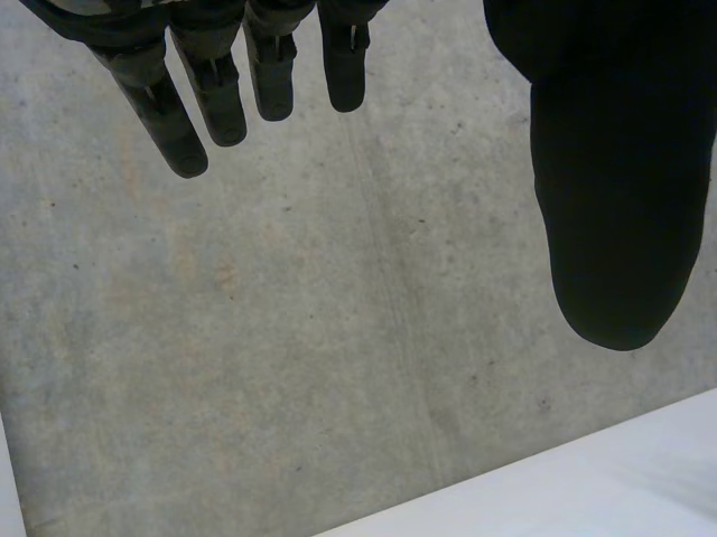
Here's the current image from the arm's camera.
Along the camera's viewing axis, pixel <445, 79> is 29.7 inches out.
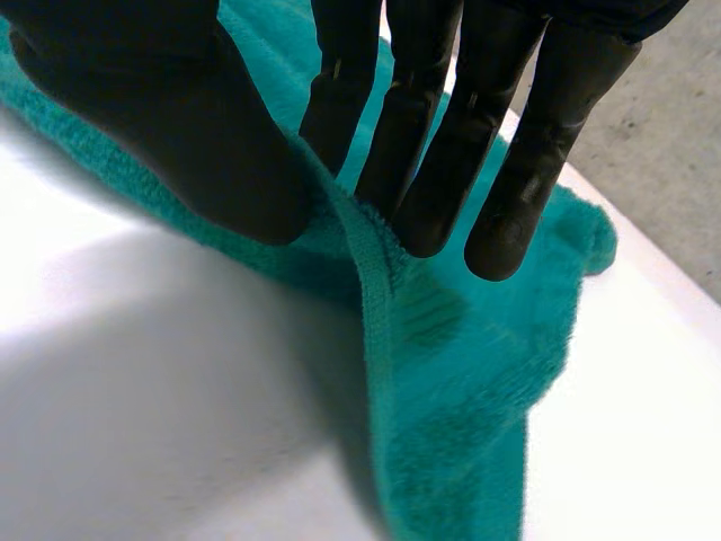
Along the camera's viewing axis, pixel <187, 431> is 6.8 inches out.
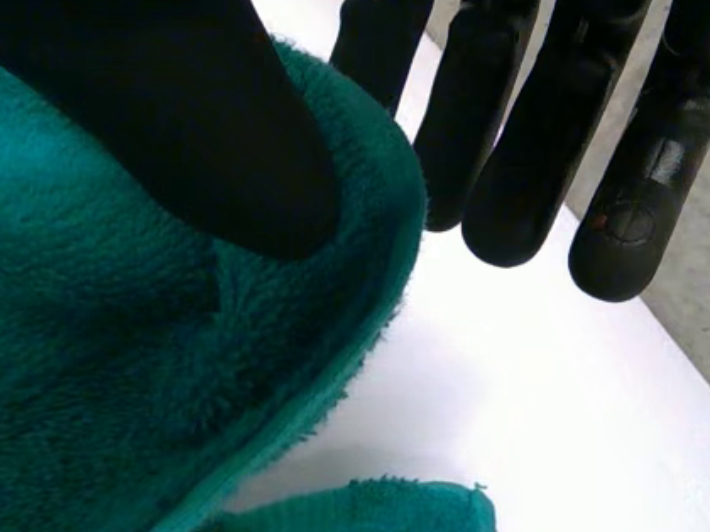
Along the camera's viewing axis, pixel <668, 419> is 17.3 inches out.
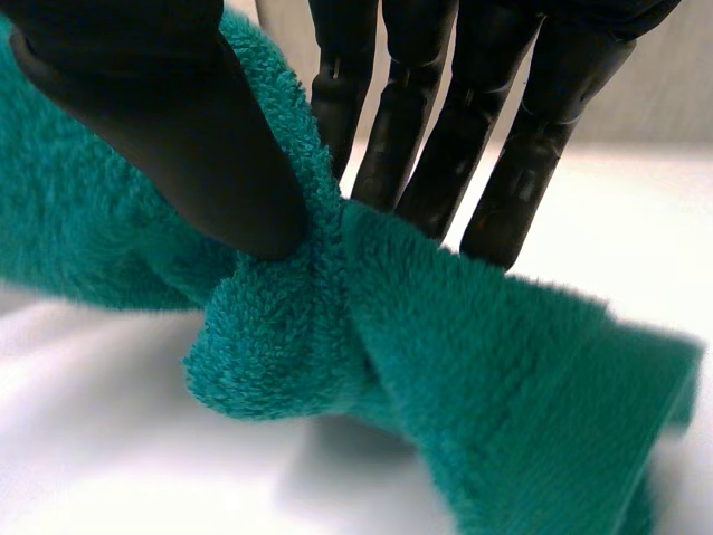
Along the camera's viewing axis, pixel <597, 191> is 17.8 inches out.
